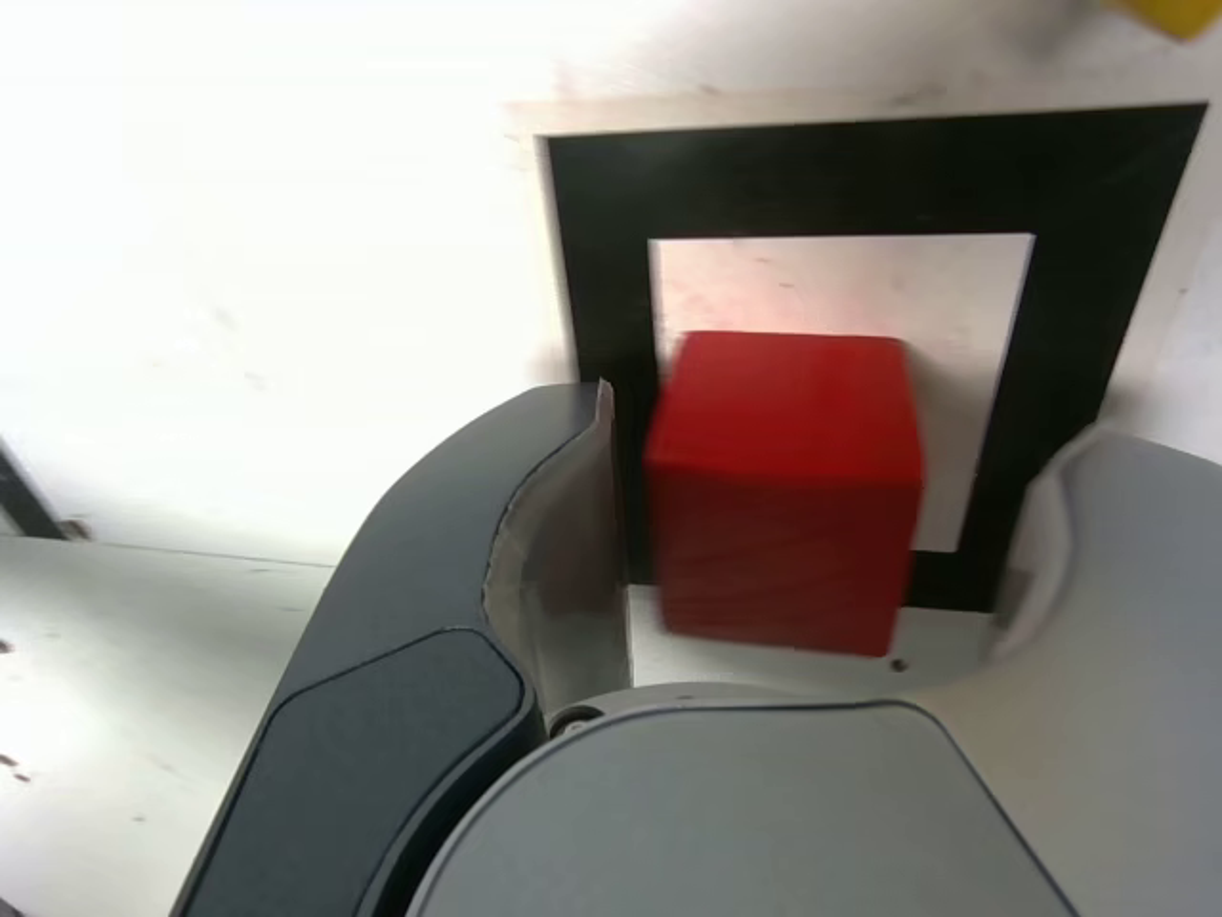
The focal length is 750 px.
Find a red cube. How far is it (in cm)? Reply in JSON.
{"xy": [783, 486], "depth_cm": 10.9}
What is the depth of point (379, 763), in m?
0.06
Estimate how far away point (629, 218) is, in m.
0.13
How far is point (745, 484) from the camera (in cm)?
11.0
